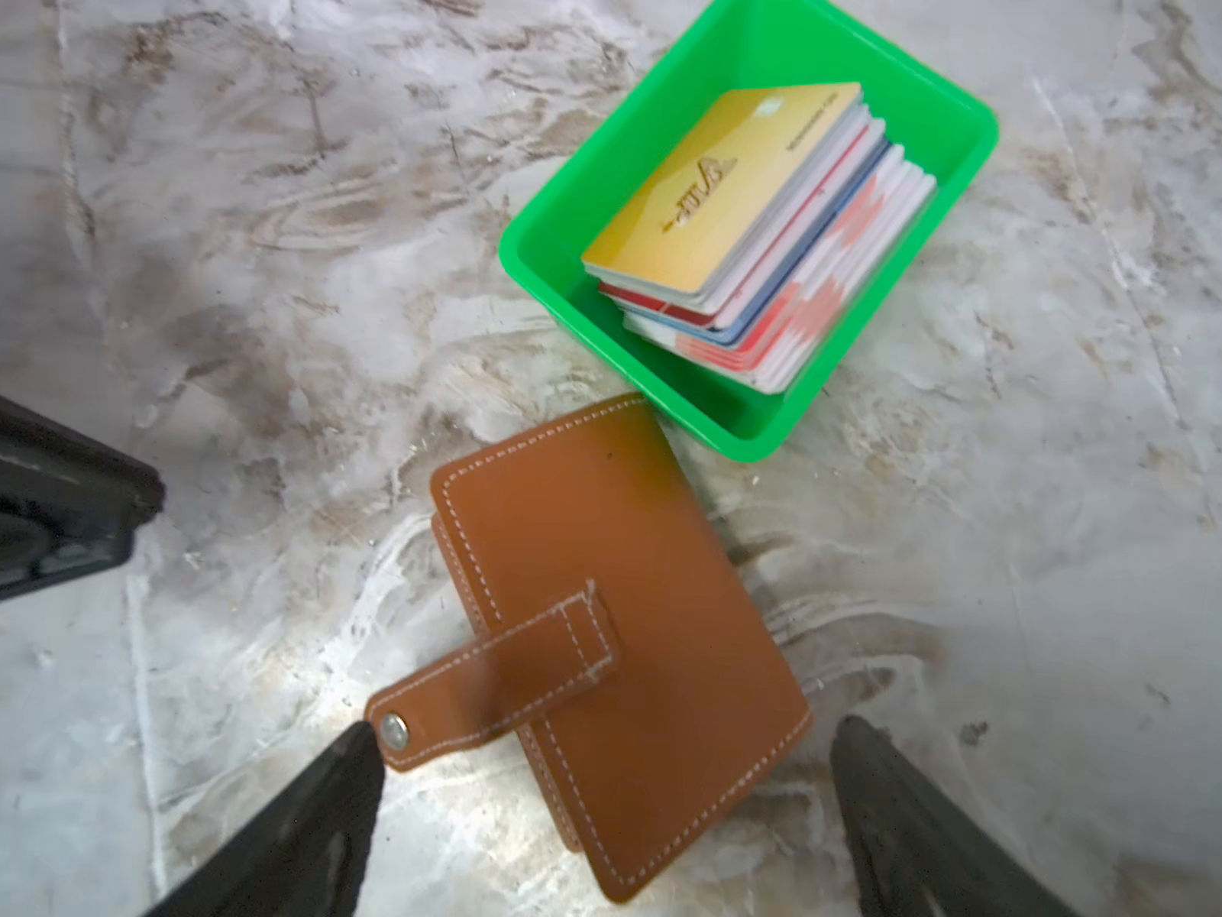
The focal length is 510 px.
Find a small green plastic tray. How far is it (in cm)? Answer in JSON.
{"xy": [755, 43], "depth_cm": 17.9}
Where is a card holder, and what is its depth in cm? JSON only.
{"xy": [623, 657], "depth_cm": 13.0}
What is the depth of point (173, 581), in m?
0.169
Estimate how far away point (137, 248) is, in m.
0.194
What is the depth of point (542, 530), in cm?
13.5
